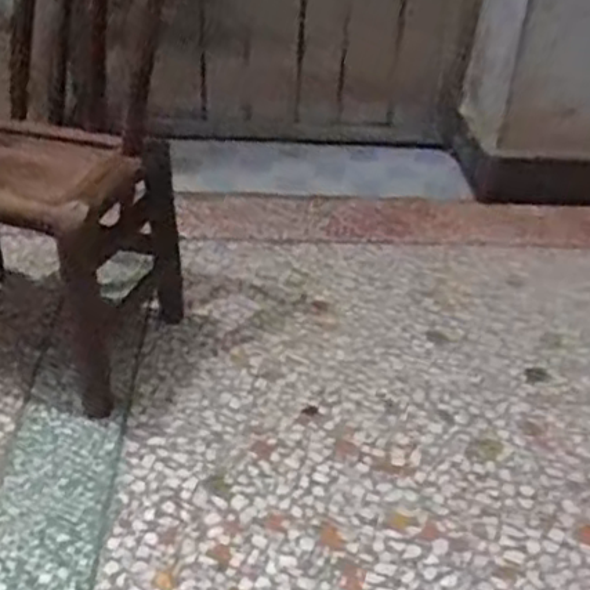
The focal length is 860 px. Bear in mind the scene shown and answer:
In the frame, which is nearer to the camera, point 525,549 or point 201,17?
point 525,549

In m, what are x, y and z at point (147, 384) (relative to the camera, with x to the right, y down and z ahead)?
(-0.216, 0.131, 1.245)

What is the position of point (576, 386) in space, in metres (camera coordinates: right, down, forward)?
(0.425, 0.139, 1.325)

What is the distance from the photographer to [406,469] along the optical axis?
45.12 inches

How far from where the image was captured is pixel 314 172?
186.2 centimetres

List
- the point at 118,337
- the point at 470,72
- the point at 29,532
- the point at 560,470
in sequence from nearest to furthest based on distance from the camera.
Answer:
the point at 29,532 < the point at 560,470 < the point at 118,337 < the point at 470,72

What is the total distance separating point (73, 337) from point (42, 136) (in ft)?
0.97

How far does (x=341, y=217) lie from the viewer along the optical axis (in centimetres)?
164.1

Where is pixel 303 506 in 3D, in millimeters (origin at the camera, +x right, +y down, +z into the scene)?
(10, 266, 1079)

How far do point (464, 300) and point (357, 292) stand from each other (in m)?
0.18

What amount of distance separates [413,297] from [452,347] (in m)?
0.12

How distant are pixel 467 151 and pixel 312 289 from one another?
2.071 feet

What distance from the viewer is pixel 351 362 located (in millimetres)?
1317

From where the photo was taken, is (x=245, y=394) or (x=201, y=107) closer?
(x=245, y=394)

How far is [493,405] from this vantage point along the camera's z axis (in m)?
1.27

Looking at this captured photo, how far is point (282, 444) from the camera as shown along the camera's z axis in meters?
1.16

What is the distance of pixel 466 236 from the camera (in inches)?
63.88

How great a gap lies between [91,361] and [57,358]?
5.3 cm

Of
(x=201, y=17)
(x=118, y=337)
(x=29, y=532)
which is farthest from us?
(x=201, y=17)

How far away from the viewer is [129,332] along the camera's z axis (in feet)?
4.30

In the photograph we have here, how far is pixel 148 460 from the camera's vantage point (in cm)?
112.5

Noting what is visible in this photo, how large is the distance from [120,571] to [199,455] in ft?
0.68

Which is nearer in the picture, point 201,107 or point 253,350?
point 253,350
